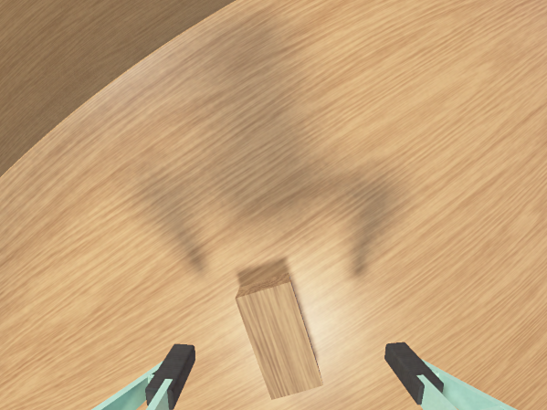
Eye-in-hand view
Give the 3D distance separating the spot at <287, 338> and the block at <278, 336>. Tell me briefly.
I get 0.4 cm.
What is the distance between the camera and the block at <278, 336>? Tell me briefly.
The camera is 17.7 cm from the block at <278, 336>.
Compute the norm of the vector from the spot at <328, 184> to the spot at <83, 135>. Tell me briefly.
My estimate is 14.9 cm.
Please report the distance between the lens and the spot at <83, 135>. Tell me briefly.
Close to 20.1 cm.
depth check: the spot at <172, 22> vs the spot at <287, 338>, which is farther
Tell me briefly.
It would be the spot at <172, 22>.
